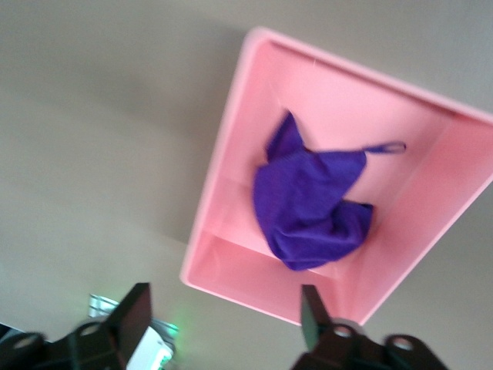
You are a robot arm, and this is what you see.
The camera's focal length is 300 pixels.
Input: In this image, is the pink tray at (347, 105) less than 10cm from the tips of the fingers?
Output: no
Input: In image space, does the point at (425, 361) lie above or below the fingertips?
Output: below
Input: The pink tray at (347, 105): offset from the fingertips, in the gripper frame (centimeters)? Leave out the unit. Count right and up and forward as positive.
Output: (12.8, 13.1, 19.8)
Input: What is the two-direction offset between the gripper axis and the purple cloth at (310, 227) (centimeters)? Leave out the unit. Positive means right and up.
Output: (9.7, -2.3)
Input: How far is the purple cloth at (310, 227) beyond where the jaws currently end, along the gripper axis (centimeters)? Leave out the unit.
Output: 23.6
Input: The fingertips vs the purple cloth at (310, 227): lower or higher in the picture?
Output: lower
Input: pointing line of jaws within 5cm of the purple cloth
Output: no
